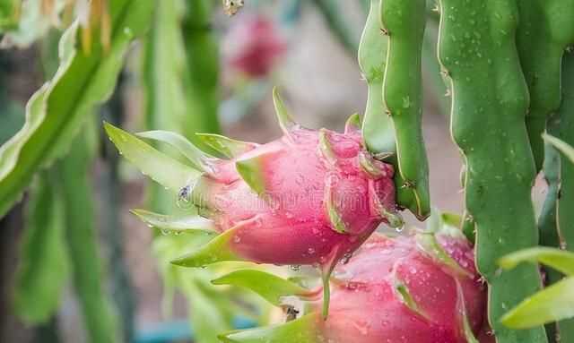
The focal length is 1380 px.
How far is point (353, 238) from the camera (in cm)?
72.8
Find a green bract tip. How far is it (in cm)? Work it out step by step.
Pixel: (282, 113)
Opposite edges: (273, 87), (289, 134)
Apparent size = √((289 − 273)² + (134 − 87)²) = 50 px
True size ≈ 2.8 cm
Distance from the camera = focal length × true size ÷ apparent size = 1380 × 2.8 ÷ 50 = 77.3 cm
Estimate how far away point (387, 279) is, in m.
0.761
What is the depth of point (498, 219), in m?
0.721
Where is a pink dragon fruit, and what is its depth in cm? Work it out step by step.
Pixel: (275, 192)
Opposite edges: (119, 150), (394, 203)
Apparent size = √((394 − 119)² + (203 − 150)²) = 280 px
True size ≈ 14.7 cm
Distance from the camera = focal length × true size ÷ apparent size = 1380 × 14.7 ÷ 280 = 72.5 cm
